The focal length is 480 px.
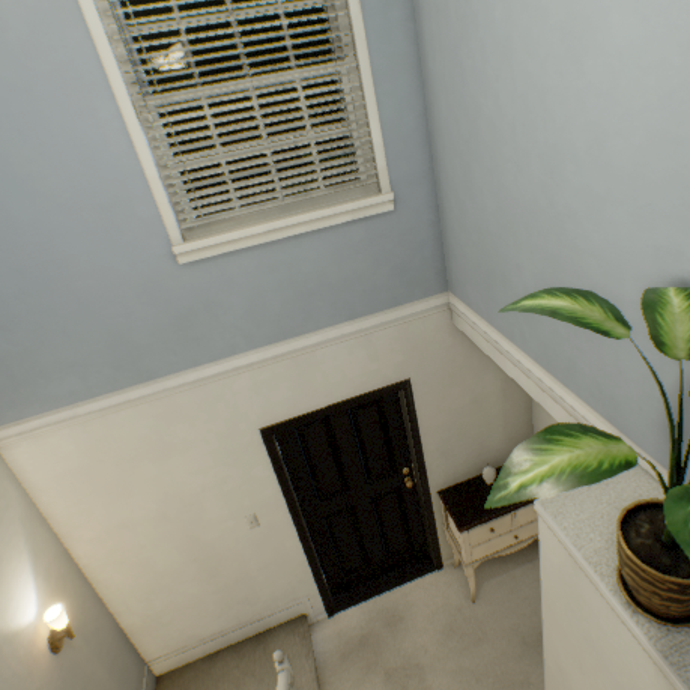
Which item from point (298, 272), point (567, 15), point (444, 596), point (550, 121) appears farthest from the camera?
point (444, 596)

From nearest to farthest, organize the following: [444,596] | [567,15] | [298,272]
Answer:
[567,15], [298,272], [444,596]

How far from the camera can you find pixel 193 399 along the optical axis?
3.22 m

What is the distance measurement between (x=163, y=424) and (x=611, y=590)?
2.67 meters

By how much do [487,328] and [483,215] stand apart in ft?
2.36

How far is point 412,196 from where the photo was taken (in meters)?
2.93

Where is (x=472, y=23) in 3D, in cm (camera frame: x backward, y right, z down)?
(-197, 56, -142)

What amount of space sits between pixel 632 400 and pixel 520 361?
32.5 inches

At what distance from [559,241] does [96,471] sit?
10.1 ft

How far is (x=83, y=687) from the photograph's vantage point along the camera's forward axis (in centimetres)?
326

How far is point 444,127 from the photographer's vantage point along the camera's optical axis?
256 cm

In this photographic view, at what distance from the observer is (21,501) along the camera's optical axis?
10.4 ft

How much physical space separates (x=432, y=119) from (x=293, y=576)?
144 inches

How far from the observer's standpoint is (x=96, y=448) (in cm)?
322

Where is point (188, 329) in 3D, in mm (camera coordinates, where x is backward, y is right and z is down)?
(-3004, -928, -107)

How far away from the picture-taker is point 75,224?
260cm

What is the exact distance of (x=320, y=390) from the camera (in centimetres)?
342

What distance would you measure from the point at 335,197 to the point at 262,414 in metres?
1.54

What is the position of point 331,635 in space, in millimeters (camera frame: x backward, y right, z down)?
(-4350, -88, 2465)

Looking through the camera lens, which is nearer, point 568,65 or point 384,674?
point 568,65

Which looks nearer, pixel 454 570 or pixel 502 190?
pixel 502 190

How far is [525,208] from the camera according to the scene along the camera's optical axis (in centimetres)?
203

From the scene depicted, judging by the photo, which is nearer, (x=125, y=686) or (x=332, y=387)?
(x=332, y=387)
